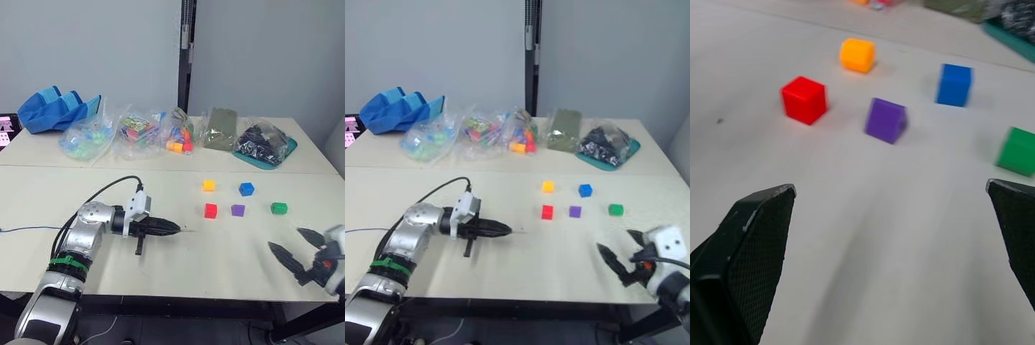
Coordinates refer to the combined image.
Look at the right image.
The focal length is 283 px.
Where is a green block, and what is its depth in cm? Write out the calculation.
Position in the image: (1023, 150)
Edge pixels: (1016, 172), (1031, 132)
Apparent size = √((1031 - 1016)² + (172 - 132)²) = 43 px
Physical size ≈ 3.2 cm
Depth = focal length · physical size / apparent size = 283 · 3.2 / 43 = 21.1 cm
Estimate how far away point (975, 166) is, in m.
0.224
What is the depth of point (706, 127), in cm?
25.0
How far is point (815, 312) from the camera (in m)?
0.149
